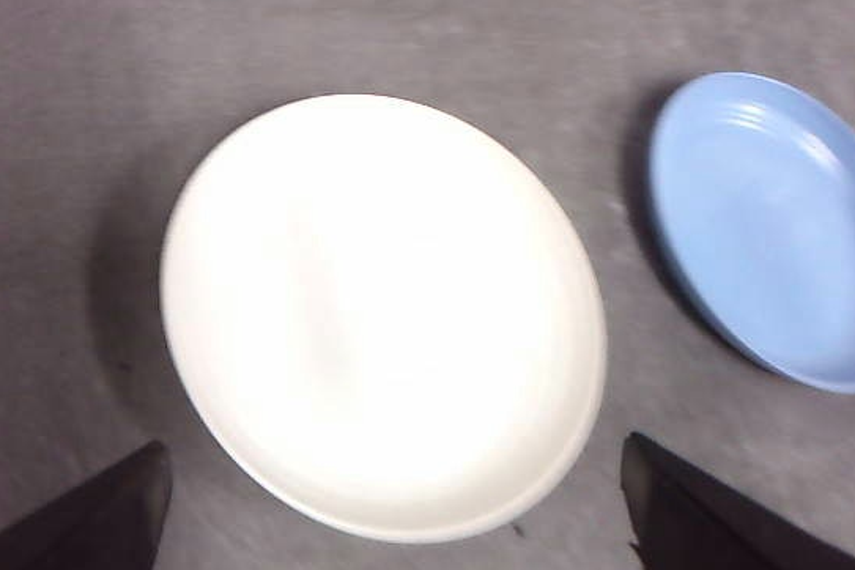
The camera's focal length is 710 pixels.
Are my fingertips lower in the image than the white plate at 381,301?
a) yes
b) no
a
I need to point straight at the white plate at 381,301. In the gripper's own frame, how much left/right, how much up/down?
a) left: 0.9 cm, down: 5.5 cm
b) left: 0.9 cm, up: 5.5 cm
a
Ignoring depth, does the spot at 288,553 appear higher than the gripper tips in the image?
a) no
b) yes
a
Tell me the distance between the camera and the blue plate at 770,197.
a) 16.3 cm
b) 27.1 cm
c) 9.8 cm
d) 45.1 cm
d
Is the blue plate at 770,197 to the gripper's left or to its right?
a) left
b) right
b
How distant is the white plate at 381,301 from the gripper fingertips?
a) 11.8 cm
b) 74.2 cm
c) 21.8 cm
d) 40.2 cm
c
